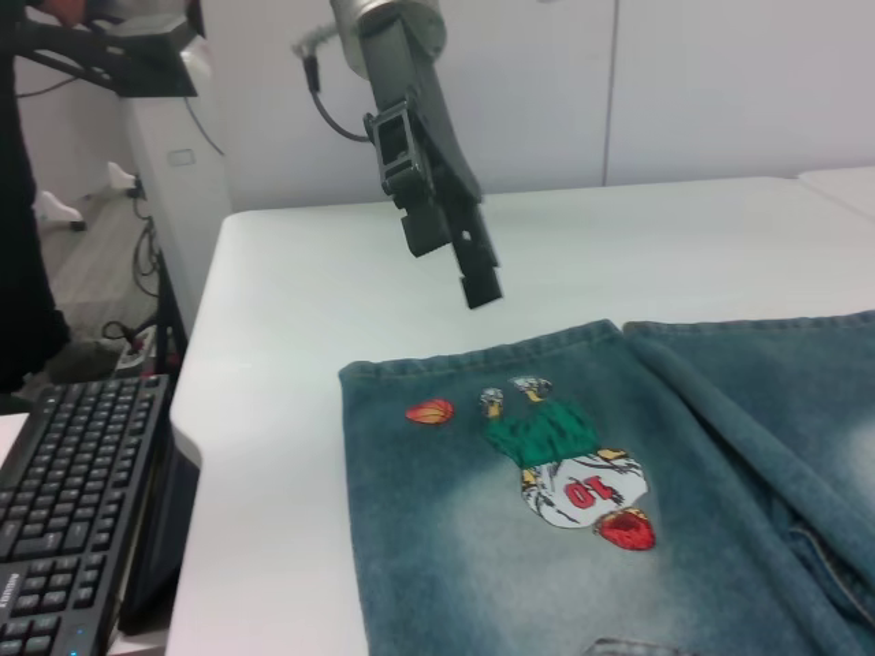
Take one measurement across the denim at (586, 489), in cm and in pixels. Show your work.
True size ≈ 23.3 cm
Endpoints: (349, 489), (834, 489)
Size in pixels = 834 - 349 = 485 px
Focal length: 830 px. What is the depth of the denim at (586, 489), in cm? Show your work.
Depth = focal length × true size / size in pixels = 830 × 23.3 / 485 = 39.9 cm
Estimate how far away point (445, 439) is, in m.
0.46
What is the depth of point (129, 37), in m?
1.33
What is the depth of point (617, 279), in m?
0.66
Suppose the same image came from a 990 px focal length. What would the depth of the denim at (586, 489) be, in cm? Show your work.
Depth = focal length × true size / size in pixels = 990 × 23.3 / 485 = 47.6 cm
